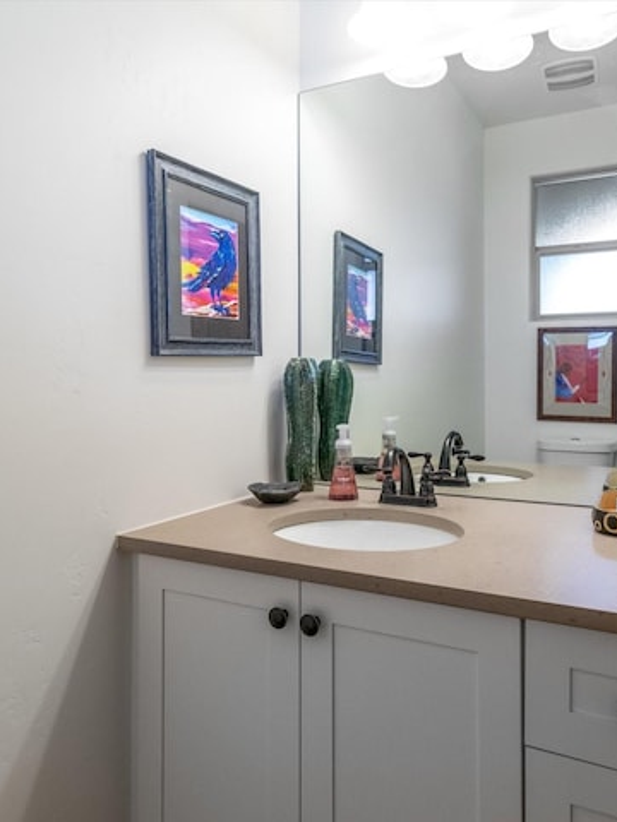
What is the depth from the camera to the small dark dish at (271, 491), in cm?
144.6
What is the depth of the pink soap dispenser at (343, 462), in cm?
151.7
